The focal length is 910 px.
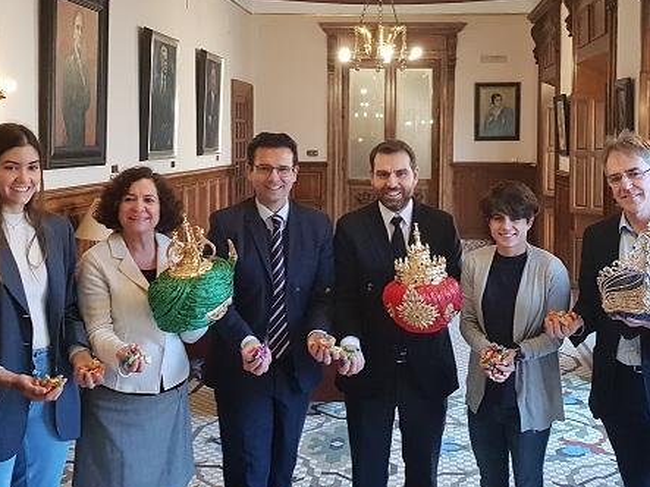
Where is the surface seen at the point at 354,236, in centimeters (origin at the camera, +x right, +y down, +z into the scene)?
(11, -2, 335)

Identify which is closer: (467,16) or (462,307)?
(462,307)

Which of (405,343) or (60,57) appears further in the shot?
(60,57)

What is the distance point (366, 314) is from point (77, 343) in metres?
1.04

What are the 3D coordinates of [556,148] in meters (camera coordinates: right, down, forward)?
(2.96, -1.21, 11.68)

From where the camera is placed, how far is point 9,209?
9.52 feet

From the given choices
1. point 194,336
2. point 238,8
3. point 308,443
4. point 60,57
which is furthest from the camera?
point 238,8

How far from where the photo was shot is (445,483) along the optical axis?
16.0ft

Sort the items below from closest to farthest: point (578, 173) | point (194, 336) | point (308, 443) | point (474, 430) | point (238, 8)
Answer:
point (194, 336) < point (474, 430) < point (308, 443) < point (578, 173) < point (238, 8)

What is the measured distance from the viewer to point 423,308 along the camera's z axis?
301 cm

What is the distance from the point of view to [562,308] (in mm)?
3257

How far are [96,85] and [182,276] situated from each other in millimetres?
5185

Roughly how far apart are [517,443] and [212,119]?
9303 millimetres

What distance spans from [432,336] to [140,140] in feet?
20.8

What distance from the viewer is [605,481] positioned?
4887 millimetres

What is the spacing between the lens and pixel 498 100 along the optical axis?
50.9 ft

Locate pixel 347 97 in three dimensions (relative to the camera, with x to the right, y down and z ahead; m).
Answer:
(0.38, -2.51, 15.74)

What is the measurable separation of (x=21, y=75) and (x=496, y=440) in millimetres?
4413

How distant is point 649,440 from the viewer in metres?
3.10

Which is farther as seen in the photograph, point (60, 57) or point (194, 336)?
point (60, 57)

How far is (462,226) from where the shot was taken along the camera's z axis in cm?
1573

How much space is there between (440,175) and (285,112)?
2886 millimetres

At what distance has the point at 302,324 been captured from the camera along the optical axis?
3266 mm
